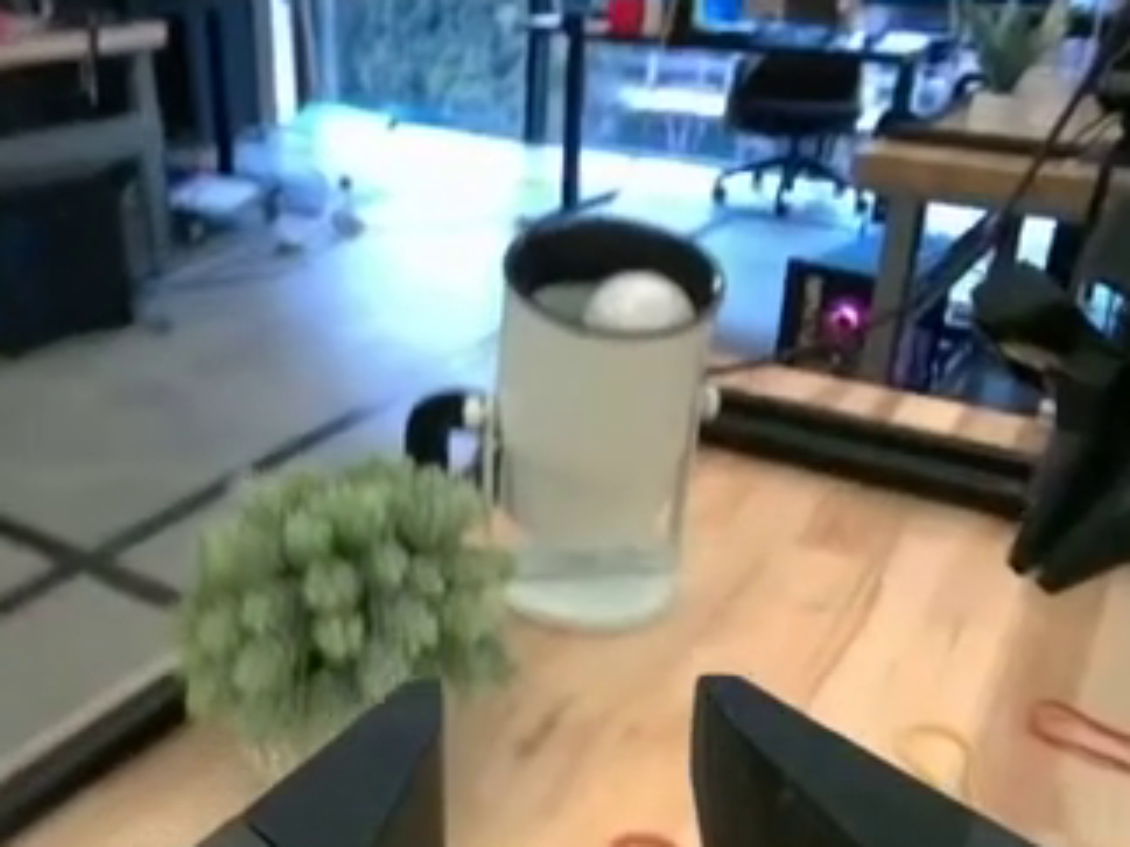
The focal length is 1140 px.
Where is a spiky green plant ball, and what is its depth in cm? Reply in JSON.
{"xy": [341, 607], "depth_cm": 42.1}
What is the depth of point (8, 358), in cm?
330.1
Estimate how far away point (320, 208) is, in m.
4.622
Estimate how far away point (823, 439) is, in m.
0.809
